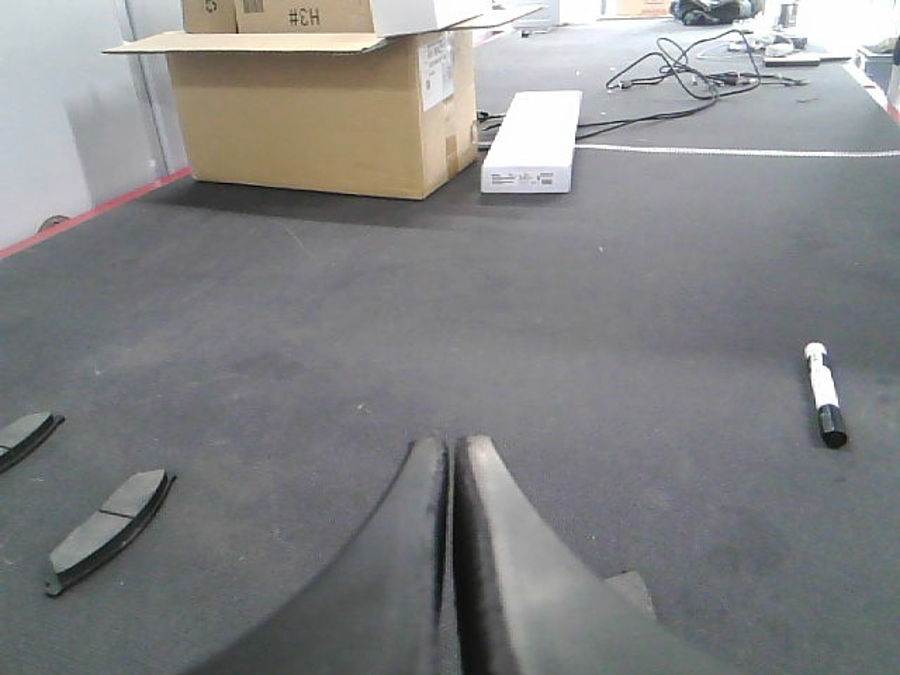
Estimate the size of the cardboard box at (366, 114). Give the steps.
Physical span ≈ 50.0 cm
Opposite edges: (181, 115), (474, 114)
Apparent span = √((474 − 181)² + (115 − 114)²) = 293 px
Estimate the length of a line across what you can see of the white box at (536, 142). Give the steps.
Physical span ≈ 13.5 cm
Opposite edges: (494, 142), (574, 142)
Apparent span = 574 − 494 = 80 px
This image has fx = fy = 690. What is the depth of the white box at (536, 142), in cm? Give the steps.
Depth = focal length × physical span / apparent span = 690 × 13.5 / 80 = 116.4 cm
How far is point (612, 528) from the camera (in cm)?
47.4
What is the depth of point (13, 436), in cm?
58.5
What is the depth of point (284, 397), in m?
0.634
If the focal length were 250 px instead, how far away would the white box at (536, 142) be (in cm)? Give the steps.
Depth = focal length × physical span / apparent span = 250 × 13.5 / 80 = 42.2 cm
